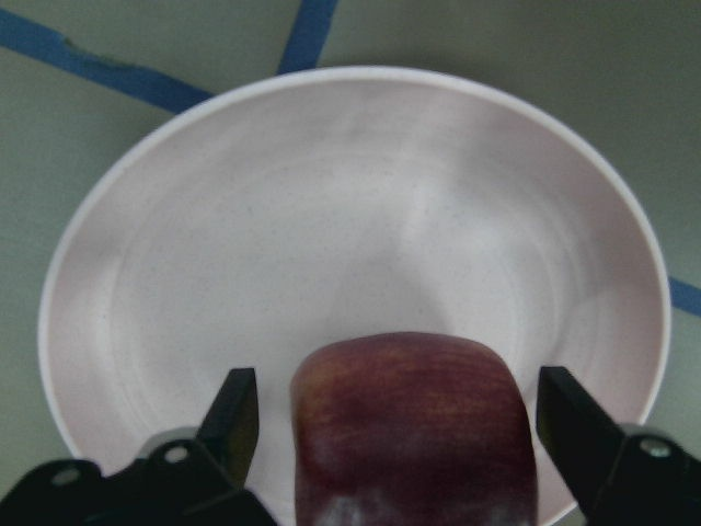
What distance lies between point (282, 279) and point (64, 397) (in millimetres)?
77

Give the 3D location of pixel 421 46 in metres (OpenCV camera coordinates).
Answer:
(0.018, -0.063, 0.150)

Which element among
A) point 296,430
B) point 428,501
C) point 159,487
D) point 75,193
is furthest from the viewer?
point 75,193

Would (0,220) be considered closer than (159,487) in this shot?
No

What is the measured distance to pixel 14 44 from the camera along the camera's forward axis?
0.474ft

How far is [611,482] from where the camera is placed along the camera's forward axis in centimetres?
8.4

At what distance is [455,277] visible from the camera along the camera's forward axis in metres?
0.177

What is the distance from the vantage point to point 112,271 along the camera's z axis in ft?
0.512

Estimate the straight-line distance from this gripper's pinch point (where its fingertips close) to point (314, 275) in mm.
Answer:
45

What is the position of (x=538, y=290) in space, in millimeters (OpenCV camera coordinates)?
(63, 10, 180)

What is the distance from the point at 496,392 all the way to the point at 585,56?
0.103 m

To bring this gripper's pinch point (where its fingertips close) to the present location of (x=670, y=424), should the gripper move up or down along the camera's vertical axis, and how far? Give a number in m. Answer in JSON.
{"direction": "down", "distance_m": 0.031}

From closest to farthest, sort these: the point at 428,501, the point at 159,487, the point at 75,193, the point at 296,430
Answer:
1. the point at 159,487
2. the point at 428,501
3. the point at 296,430
4. the point at 75,193

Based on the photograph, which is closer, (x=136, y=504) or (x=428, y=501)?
(x=136, y=504)

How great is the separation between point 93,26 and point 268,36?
0.049m

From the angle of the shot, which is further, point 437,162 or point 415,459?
point 437,162

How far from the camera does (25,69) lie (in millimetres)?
148

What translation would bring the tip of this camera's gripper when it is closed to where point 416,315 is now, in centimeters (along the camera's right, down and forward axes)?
(0.9, -2.0, 2.3)

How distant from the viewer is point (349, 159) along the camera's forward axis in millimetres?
155

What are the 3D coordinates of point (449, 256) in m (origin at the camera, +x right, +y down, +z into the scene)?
(0.031, -0.001, 0.174)

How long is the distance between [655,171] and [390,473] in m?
0.131

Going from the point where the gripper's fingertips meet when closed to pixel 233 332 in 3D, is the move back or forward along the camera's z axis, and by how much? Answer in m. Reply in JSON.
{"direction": "forward", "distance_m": 0.021}

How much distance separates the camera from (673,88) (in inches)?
6.25

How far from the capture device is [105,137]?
15.7cm

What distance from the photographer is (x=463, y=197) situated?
164mm

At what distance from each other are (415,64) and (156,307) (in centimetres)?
11.4

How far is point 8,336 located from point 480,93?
18.2 cm
